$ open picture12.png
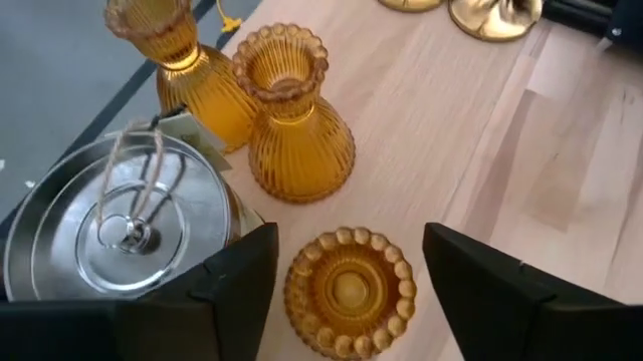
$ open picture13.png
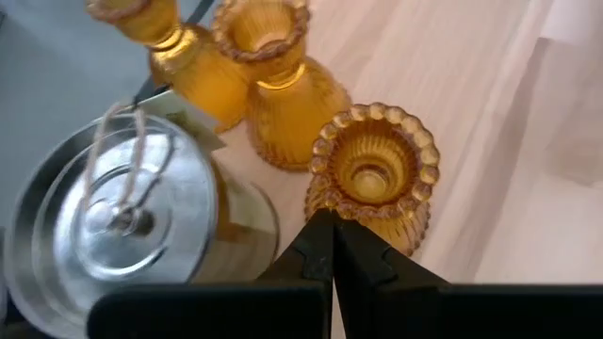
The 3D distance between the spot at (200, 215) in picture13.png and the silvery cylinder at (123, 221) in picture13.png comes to 0.029 m.
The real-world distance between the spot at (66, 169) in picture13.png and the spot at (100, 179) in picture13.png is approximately 0.016 m.
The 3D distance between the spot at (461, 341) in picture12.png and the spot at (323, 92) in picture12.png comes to 0.183 m.
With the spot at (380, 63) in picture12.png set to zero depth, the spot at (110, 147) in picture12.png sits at -0.113 m.
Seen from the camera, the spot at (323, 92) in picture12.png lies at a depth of 0.230 m.
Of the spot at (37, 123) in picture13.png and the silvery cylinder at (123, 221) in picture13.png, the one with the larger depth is the spot at (37, 123) in picture13.png.
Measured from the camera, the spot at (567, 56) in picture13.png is 0.332 m away.
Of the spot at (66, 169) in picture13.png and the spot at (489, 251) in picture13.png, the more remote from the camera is the spot at (489, 251) in picture13.png.
